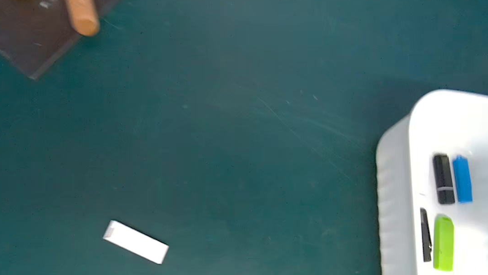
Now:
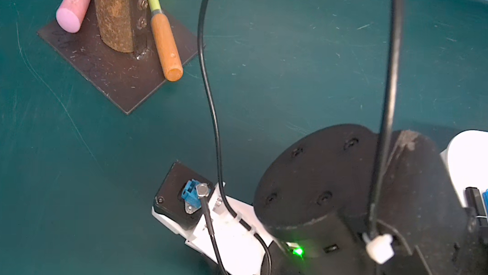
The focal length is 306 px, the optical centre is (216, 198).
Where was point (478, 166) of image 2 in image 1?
[447, 129]
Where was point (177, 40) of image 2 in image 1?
out of view
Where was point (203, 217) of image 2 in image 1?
moved
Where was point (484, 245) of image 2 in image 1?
moved
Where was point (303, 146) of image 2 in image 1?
moved
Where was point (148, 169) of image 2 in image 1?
[60, 147]
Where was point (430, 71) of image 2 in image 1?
[408, 13]
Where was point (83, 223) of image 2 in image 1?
out of view
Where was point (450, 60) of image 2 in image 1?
out of view
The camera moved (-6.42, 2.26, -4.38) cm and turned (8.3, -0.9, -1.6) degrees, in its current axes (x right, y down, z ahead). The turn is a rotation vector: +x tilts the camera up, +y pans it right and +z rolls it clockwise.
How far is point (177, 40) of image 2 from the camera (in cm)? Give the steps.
Match in image 1: out of view, so can't triangulate
Depth ≈ 38.0 cm
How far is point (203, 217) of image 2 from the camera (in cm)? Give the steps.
Match in image 1: it moved, so can't triangulate
Depth ≈ 20.7 cm
